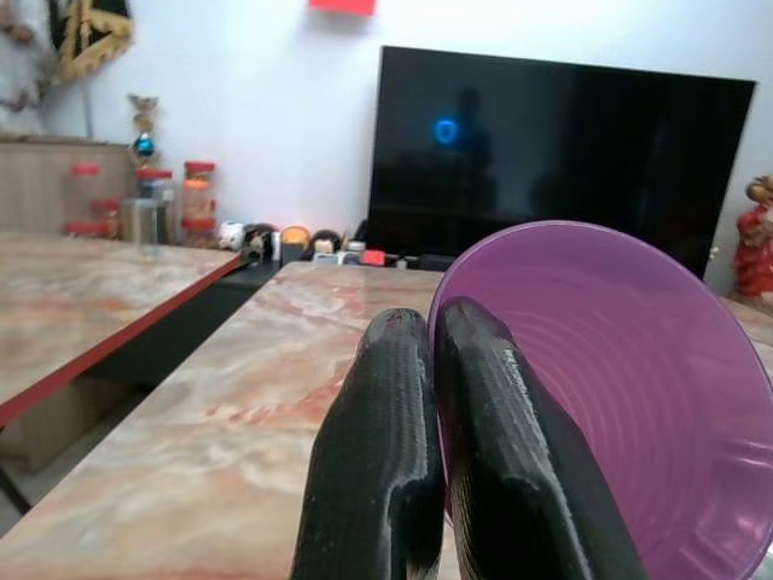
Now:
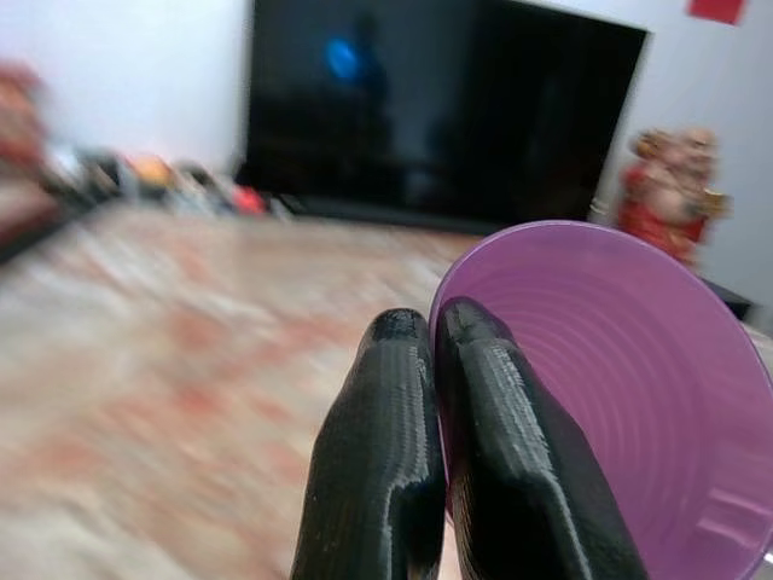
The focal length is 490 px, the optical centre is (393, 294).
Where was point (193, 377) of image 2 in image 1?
hidden
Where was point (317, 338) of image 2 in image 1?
hidden
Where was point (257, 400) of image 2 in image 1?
hidden
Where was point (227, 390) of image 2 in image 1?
hidden
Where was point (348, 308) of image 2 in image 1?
hidden
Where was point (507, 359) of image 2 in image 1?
on the gripper
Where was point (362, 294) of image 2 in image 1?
hidden
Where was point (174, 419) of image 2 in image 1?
hidden
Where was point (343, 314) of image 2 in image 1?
hidden
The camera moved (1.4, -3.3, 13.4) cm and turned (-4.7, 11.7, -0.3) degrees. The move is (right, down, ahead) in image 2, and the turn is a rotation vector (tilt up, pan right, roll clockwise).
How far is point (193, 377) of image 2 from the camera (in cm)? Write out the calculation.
Same point in image 1: hidden, so can't triangulate
Estimated depth: about 38.7 cm
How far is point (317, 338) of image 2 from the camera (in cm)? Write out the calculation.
Same point in image 1: hidden, so can't triangulate
Estimated depth: about 48.1 cm
